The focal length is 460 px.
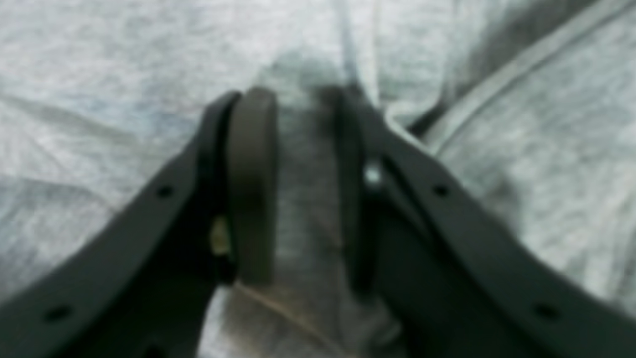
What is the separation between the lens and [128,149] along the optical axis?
0.115 meters

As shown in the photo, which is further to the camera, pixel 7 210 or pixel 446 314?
pixel 7 210

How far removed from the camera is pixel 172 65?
11.2 cm

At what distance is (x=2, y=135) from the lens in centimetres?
11.9

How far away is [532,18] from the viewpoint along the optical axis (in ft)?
0.356

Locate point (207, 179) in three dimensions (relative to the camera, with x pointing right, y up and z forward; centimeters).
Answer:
(-2.0, 0.0, 8.4)

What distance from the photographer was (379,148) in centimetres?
8.6

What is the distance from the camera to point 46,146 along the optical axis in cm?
11.7

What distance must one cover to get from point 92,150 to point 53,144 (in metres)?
0.011

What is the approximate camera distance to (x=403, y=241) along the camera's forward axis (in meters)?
0.080

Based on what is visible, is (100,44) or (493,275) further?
(100,44)

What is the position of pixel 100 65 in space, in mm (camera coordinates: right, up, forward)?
(-56, 29, 115)

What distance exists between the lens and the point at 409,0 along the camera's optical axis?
0.364 feet

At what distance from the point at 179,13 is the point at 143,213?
0.064 m

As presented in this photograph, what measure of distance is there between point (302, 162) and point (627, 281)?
0.246ft

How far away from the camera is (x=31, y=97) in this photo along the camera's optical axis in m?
0.117

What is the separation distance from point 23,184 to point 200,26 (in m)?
0.065

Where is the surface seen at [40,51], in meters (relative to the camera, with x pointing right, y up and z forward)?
(-0.076, 0.035, 0.121)

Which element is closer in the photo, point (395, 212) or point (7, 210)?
point (395, 212)

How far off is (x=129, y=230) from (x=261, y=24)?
6.5 cm

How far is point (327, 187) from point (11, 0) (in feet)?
0.348
